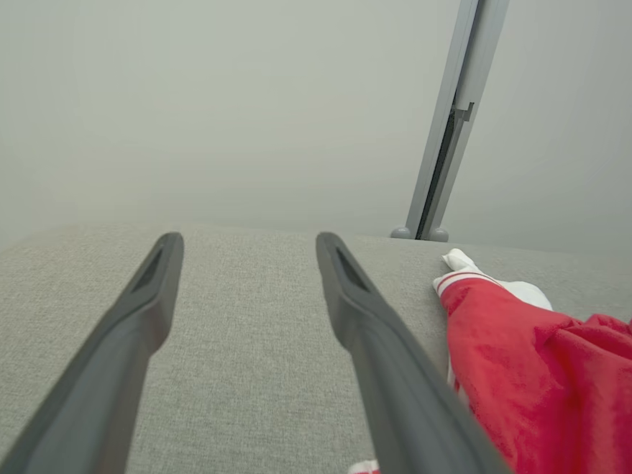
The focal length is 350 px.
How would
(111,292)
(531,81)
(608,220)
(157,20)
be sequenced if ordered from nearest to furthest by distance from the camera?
(111,292) < (157,20) < (531,81) < (608,220)

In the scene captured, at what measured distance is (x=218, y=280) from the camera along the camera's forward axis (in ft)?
1.09

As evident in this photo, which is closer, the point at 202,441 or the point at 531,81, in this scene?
the point at 202,441

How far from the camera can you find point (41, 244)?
37.7 centimetres

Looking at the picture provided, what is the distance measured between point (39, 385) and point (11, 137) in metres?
0.69

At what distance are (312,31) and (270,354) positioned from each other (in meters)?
0.56

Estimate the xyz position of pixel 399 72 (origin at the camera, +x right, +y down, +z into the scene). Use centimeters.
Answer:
(14.8, -29.5, 64.1)

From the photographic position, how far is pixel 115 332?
67 mm

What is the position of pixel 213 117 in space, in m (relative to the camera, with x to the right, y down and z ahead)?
(-0.198, -0.231, 0.649)

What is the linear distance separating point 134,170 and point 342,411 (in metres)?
0.65

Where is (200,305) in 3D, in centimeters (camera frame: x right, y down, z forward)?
(-10.1, 6.0, 29.9)

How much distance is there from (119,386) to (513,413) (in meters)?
0.21

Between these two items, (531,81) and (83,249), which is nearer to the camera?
(83,249)

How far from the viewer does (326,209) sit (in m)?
0.76

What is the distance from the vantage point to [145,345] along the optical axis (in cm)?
7.3

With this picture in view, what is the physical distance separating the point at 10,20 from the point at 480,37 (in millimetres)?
849

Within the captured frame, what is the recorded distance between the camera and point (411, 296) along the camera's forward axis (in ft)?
1.14

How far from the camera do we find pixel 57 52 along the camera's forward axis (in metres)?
0.56

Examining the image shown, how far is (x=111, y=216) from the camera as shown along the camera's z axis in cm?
73.0

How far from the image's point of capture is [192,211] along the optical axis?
739 mm

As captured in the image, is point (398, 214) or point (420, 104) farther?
point (398, 214)

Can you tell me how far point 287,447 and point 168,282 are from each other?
0.17 meters

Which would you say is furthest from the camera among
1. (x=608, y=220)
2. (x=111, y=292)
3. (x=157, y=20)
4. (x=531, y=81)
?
(x=608, y=220)
